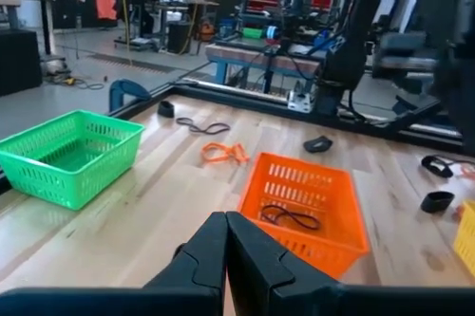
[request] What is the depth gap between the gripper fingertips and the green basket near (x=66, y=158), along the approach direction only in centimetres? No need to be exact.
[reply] 30 cm
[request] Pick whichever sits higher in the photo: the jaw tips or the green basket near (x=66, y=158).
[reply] the green basket near (x=66, y=158)
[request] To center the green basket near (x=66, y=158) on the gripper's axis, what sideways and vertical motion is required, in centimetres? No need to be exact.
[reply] 19 cm left and 7 cm down
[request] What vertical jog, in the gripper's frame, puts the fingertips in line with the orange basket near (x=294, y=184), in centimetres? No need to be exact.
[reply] 9 cm down
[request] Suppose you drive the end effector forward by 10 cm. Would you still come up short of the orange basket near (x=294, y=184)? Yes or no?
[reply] yes
